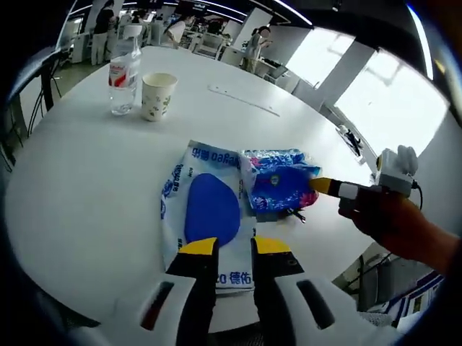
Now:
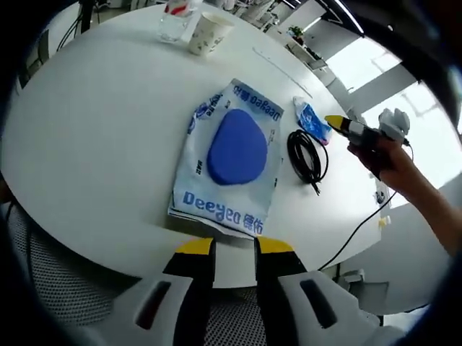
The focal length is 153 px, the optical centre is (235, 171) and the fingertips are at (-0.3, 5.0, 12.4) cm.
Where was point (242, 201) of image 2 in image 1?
[226, 261]
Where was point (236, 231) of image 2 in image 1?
[225, 289]
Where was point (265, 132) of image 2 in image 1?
[233, 187]
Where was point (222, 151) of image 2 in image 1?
[196, 223]
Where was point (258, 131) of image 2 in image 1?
[226, 188]
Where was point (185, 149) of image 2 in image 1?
[163, 236]
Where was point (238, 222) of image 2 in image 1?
[225, 282]
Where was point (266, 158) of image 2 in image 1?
[239, 212]
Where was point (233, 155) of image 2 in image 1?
[207, 224]
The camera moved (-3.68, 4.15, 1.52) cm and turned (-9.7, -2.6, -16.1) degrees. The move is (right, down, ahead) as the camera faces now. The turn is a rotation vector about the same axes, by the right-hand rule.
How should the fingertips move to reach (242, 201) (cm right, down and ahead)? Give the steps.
In image 1: (226, 261)
Lens distortion: too large to triangulate
Estimated depth ≈ 16.1 cm
Right of the camera = (x - centre x) × depth / focal length = (242 - 235) × 16.1 / 153 = 0.7 cm
Down from the camera = (y - centre y) × depth / focal length = (201 - 171) × 16.1 / 153 = 3.2 cm
From the fingertips = (right, down, depth) - fingertips = (0.7, 3.2, 16.1) - (-0.3, 5.0, 12.4) = (1.0, -1.8, 3.7) cm
Between the fingers? no
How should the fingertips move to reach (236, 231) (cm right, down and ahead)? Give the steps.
In image 1: (225, 289)
Lens distortion: too large to triangulate
Estimated depth ≈ 13.4 cm
Right of the camera ≈ 0.1 cm
Down from the camera ≈ 5.6 cm
From the fingertips = (right, down, depth) - fingertips = (0.1, 5.6, 13.4) - (-0.3, 5.0, 12.4) = (0.4, 0.6, 1.0) cm
Between the fingers? maybe
